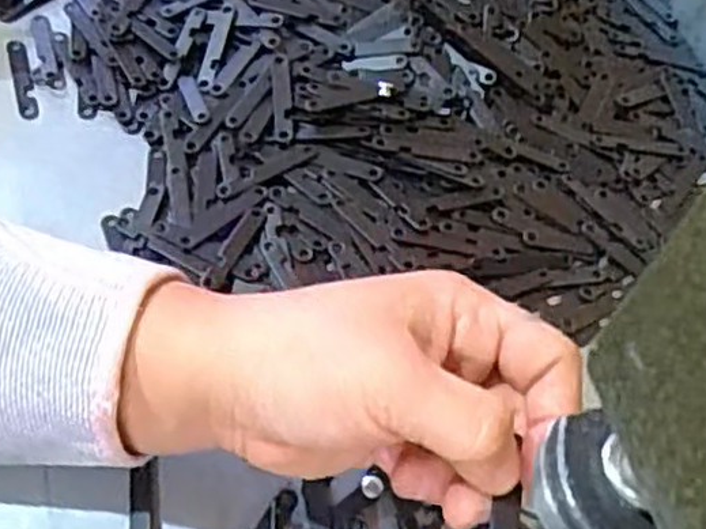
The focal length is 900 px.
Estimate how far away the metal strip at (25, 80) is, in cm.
44.1
